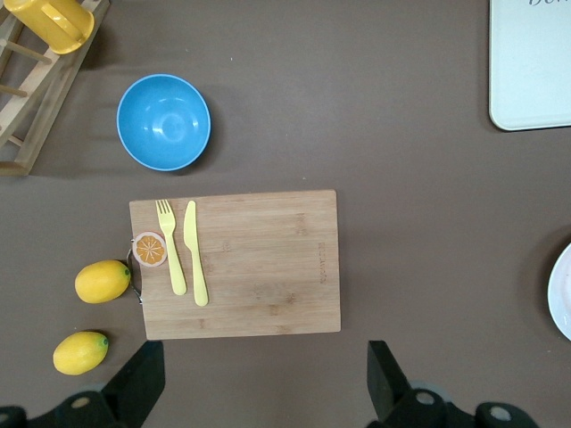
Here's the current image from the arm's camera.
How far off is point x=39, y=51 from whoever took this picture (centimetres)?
53.0 cm
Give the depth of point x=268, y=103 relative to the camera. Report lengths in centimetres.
53.9 cm
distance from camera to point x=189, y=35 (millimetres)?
527 mm
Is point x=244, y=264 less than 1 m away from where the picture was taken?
yep
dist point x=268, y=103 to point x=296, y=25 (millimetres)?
124 mm
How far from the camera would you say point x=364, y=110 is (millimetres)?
539 mm
